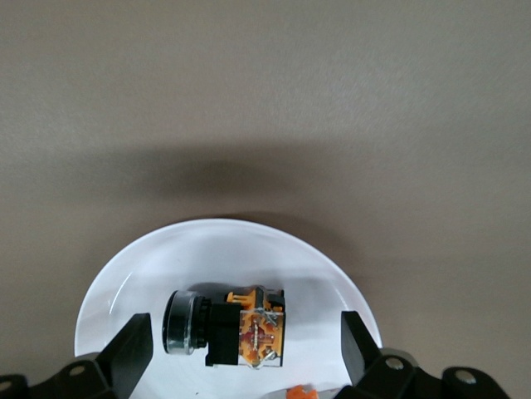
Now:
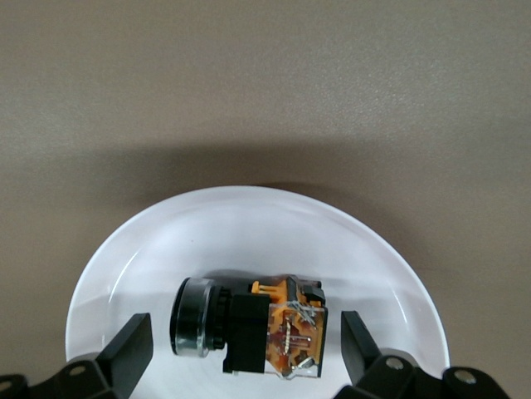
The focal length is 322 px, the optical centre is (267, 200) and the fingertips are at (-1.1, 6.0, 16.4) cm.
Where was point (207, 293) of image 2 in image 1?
[191, 303]
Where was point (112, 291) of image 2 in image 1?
[112, 303]
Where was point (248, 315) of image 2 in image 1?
[224, 319]
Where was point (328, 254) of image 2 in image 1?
[289, 268]
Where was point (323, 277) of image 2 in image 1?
[285, 286]
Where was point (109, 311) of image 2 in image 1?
[110, 319]
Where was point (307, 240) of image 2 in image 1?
[271, 258]
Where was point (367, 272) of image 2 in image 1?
[319, 282]
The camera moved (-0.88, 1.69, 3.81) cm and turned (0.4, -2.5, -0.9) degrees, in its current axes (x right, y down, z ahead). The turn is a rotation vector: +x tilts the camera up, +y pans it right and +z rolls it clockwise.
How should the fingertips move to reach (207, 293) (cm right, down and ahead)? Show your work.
Match in image 1: (191, 303)
Lens distortion: small
With the camera's turn undone = (191, 303) rotated by (-0.4, 2.5, 0.9) degrees = (204, 303)
Shift in y = 303 - 293 = 10 px
Pixels from centre = 303 - 200 = 103 px
Depth = (focal length · move down - pixels from centre · move ahead) / shift = (322 · 1.69 - 103 · 3.81) / 10 = (544.18 - 392.43) / 10 = 151.75 / 10 = 15.2 cm
Right of the camera = (x - centre x) · depth / focal length = (207 - 267) · 15.2 / 322 = -2.8 cm
Down from the camera = (y - centre y) · depth / focal length = (293 - 200) · 15.2 / 322 = 4.4 cm
Offset = (right, down, depth) - fingertips = (-2.8, 4.4, 15.2) - (-1.1, 6.0, 16.4) = (-1.7, -1.6, -1.2) cm
Between the fingers? maybe
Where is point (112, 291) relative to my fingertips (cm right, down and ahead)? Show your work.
Match in image 1: (112, 303)
Lens distortion: small
With the camera's turn undone = (112, 303) rotated by (-0.4, 2.5, 0.9) degrees = (127, 301)
Shift in x = 127 - 112 = 15 px
Pixels from centre = 127 - 267 = -140 px
Depth = (focal length · move right - pixels from centre · move ahead) / shift = (322 · (-0.88) - (-140) · 3.81) / 15 = (-283.36 - (-533.4)) / 15 = 250.04 / 15 = 16.7 cm
Right of the camera = (x - centre x) · depth / focal length = (112 - 267) · 16.7 / 322 = -8.0 cm
Down from the camera = (y - centre y) · depth / focal length = (291 - 200) · 16.7 / 322 = 4.7 cm
Offset = (right, down, depth) - fingertips = (-8.0, 4.7, 16.7) - (-1.1, 6.0, 16.4) = (-6.9, -1.3, 0.3) cm
Between the fingers? no
